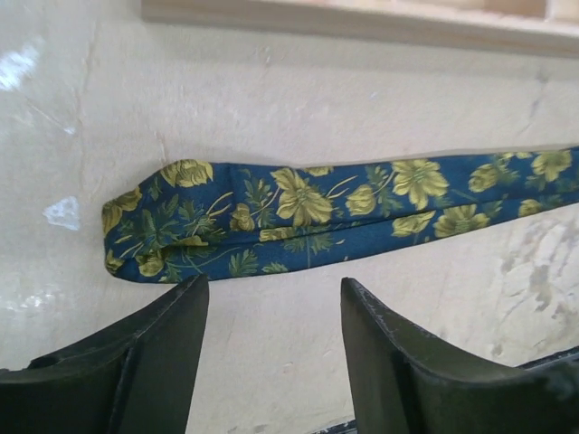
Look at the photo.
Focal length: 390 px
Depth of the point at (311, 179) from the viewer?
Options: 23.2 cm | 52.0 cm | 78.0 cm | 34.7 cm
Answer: 23.2 cm
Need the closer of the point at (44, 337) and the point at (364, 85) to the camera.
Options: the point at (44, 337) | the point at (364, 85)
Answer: the point at (44, 337)
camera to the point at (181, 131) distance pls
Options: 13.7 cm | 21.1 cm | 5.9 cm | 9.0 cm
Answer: 21.1 cm
